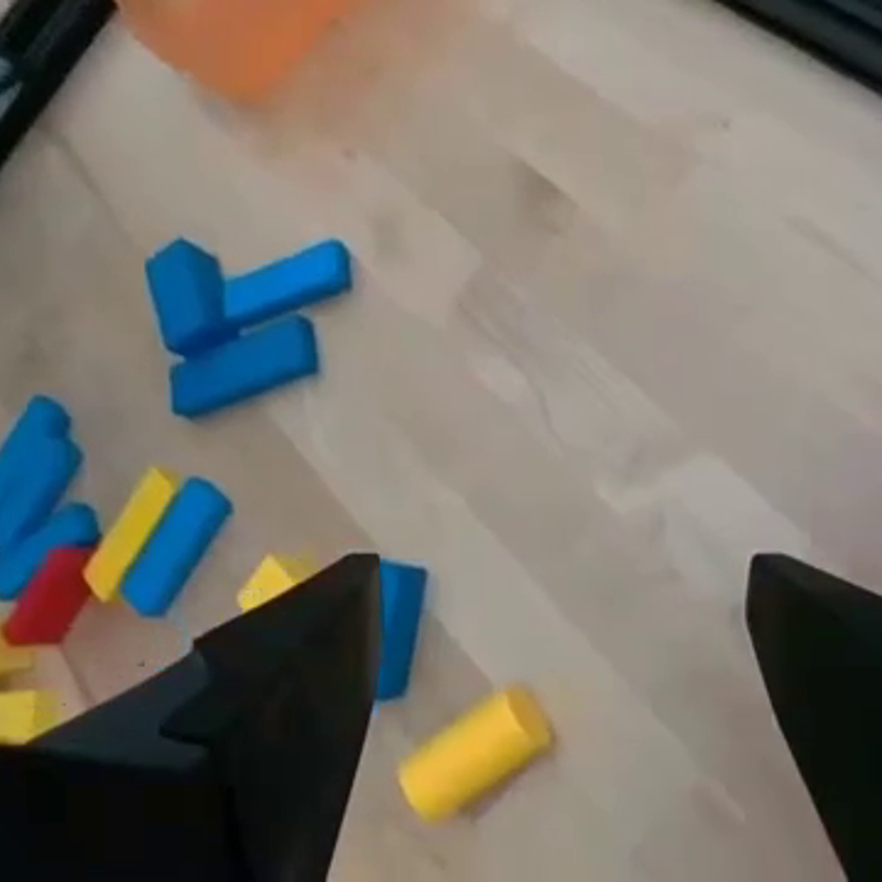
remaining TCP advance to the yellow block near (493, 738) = 6.4 in
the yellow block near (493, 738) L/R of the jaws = Left
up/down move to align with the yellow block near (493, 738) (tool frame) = Down 6.6 in
